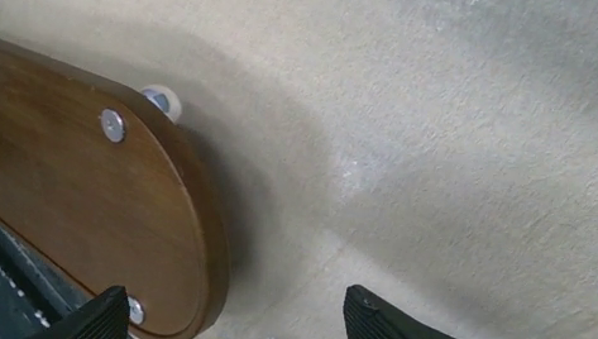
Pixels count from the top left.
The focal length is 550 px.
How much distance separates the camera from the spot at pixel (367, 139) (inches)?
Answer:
It's about 7.0 inches away.
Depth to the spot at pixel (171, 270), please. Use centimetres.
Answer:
18.5 centimetres or so.
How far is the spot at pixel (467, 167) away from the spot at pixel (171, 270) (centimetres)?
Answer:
It's about 10.0 centimetres.
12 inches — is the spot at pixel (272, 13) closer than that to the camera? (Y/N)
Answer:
Y
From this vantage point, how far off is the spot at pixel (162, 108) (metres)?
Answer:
Looks like 0.186 metres.
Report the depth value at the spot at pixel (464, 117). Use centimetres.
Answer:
Roughly 16.2 centimetres from the viewpoint.
